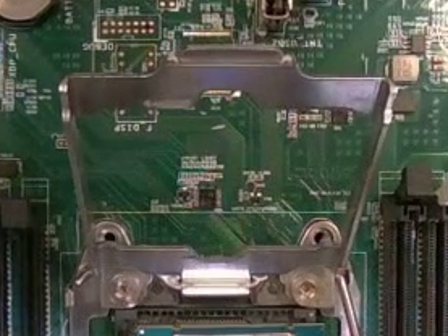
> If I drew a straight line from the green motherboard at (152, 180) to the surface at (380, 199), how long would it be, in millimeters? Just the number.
60
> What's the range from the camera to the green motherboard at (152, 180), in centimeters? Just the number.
16.7
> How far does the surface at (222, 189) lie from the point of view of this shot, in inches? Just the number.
6.6
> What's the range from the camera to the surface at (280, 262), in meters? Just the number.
0.164
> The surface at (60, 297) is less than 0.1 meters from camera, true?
no
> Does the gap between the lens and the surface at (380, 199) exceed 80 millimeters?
yes
